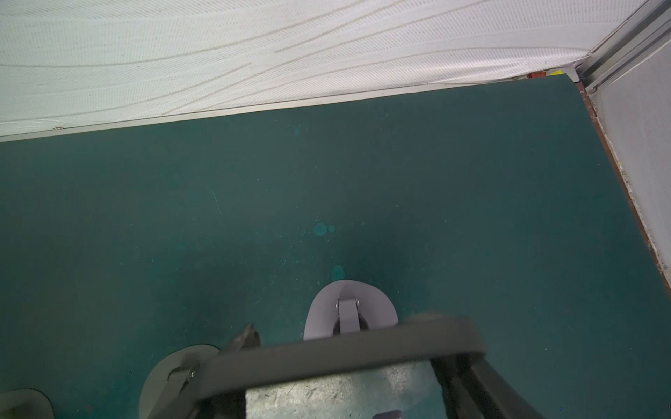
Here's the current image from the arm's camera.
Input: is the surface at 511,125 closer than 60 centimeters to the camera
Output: Yes
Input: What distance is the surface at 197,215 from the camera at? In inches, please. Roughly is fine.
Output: Approximately 9 inches
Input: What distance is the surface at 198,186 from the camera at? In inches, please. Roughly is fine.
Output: Approximately 10 inches
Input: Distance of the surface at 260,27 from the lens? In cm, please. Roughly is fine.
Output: Approximately 21 centimeters
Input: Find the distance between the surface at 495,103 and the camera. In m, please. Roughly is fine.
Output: Approximately 0.27 meters
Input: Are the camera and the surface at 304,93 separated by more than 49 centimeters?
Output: No
